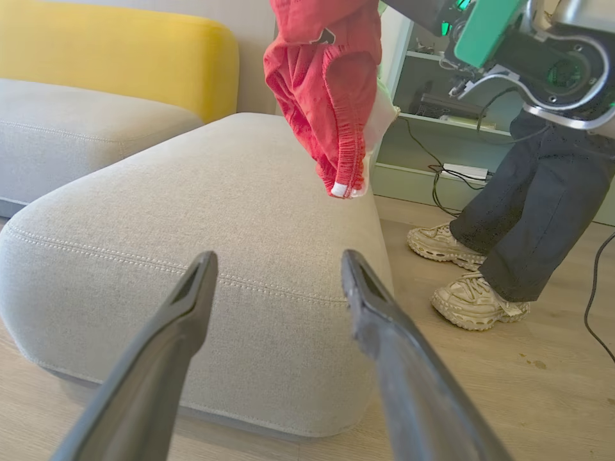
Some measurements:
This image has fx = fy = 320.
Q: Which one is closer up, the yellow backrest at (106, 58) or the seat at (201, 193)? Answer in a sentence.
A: The seat is closest.
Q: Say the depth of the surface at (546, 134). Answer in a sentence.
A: I'd estimate 764 mm.
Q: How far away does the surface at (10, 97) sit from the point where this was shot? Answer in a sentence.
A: I'd say 848 mm.
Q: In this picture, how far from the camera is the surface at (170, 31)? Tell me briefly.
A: About 1084 mm from the camera.
